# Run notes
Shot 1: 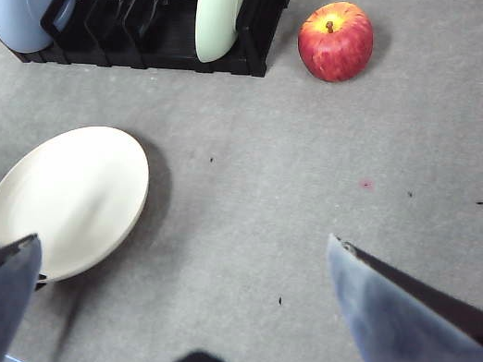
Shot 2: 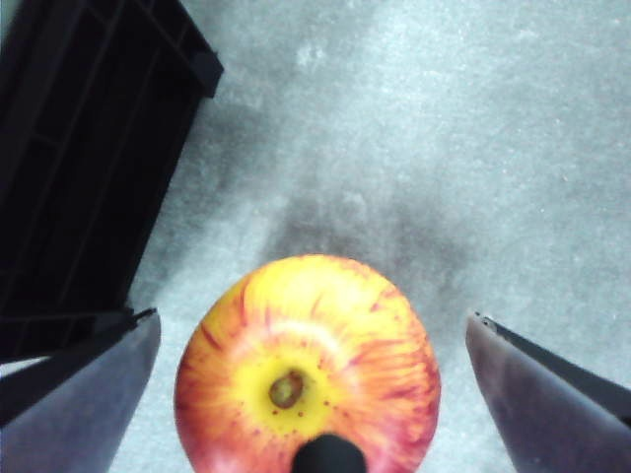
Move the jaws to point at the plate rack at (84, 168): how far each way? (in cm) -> Left: 7.0cm, then up: 4.3cm
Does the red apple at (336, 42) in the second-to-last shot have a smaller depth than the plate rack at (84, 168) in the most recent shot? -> No
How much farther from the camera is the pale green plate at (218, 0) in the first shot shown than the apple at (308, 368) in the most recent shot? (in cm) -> 26.9cm
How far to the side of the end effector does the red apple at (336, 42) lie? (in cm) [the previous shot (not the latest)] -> Right: 13.6cm
